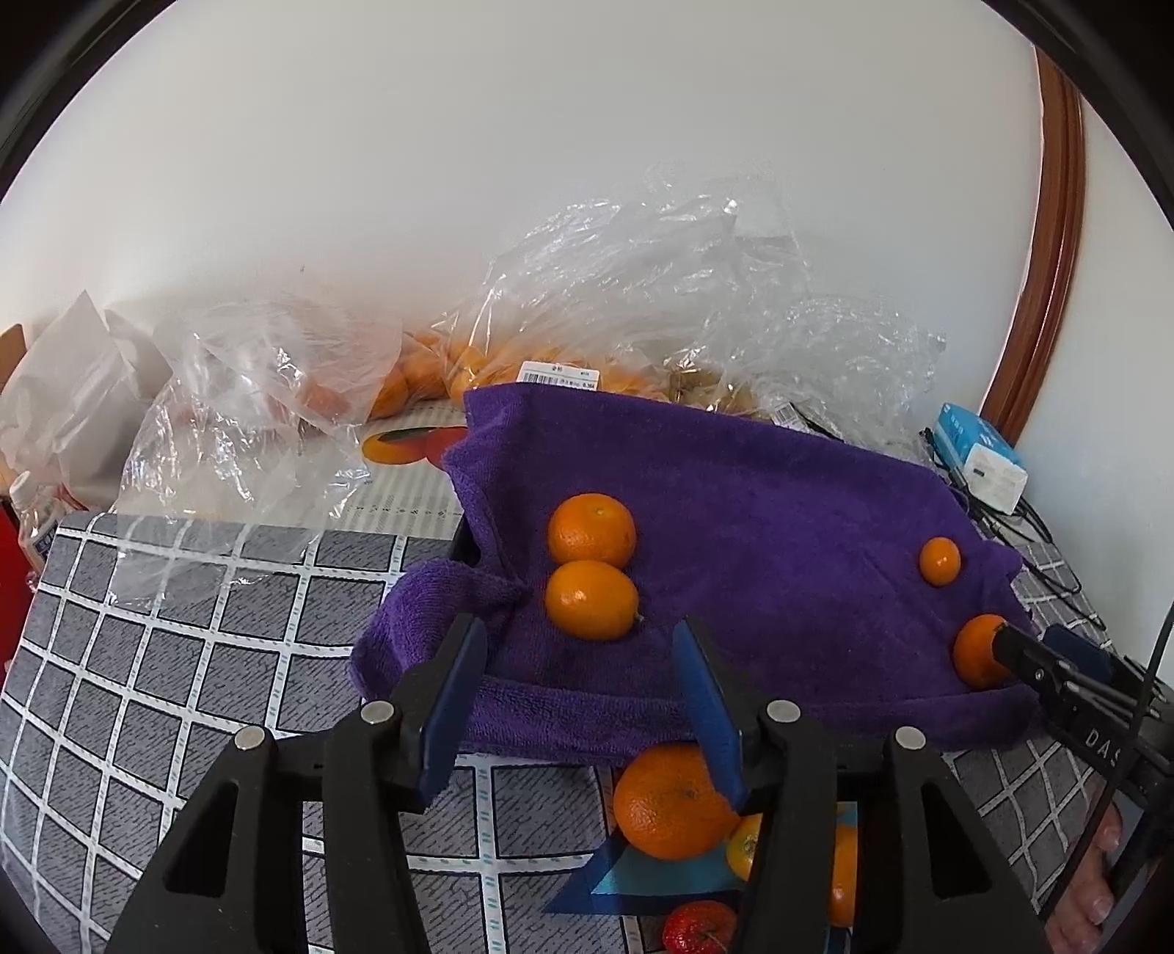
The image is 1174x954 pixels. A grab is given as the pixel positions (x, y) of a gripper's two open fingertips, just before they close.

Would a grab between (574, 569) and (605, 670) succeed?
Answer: Yes

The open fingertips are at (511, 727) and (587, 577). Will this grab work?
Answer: No

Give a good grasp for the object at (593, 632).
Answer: [[517, 646], [648, 586]]

